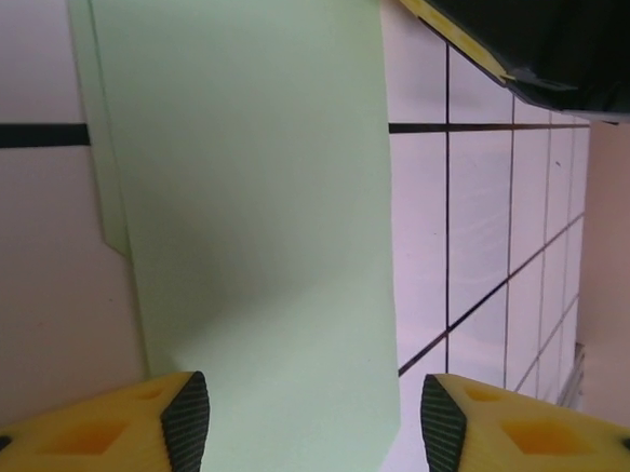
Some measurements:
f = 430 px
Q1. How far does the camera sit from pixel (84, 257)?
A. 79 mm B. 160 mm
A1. A

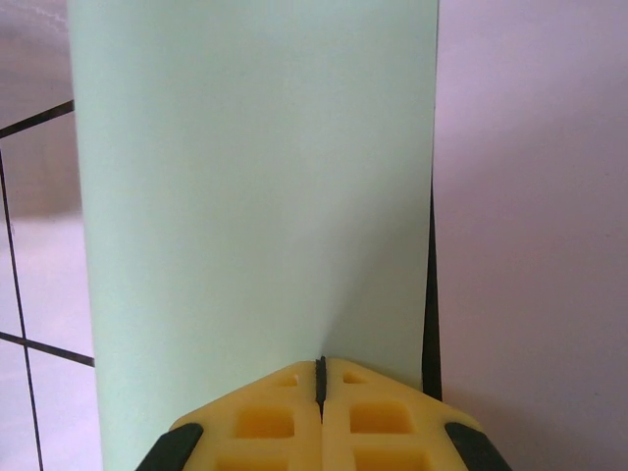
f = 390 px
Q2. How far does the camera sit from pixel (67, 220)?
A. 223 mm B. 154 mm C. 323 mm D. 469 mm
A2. B

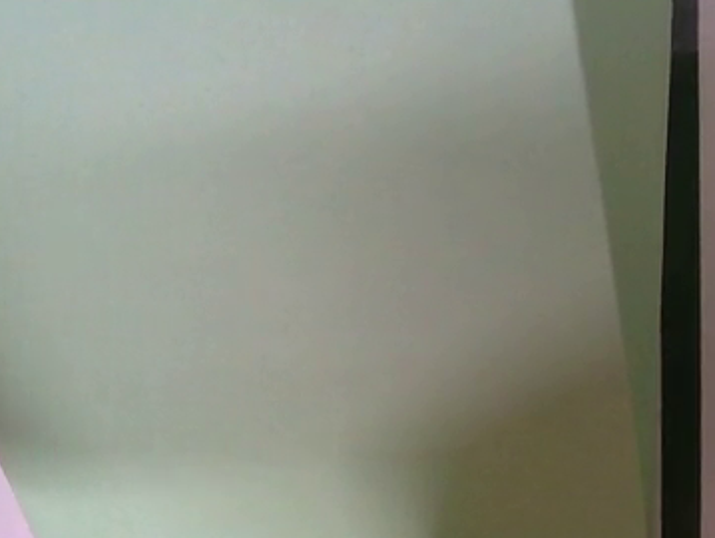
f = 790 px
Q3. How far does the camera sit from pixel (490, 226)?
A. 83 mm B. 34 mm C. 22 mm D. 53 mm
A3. A

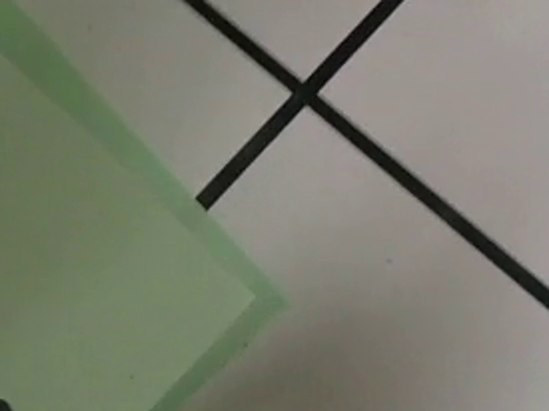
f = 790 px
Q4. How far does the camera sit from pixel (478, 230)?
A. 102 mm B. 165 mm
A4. B

